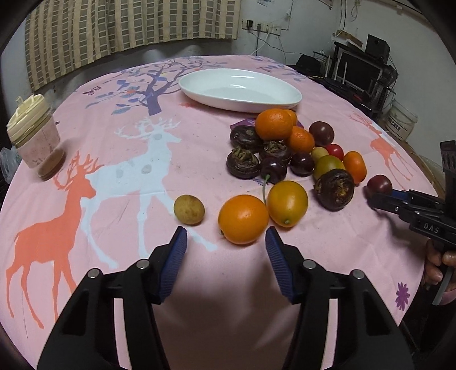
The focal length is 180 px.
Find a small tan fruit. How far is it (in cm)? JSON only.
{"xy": [189, 209], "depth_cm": 13.5}
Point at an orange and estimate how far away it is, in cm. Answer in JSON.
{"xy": [243, 219], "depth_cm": 12.0}
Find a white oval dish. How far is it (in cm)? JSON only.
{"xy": [239, 88], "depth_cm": 36.0}
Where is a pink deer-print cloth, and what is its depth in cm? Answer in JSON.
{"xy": [120, 176], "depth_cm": 17.5}
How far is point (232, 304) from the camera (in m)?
0.106
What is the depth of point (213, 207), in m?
0.160
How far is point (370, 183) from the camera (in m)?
0.171
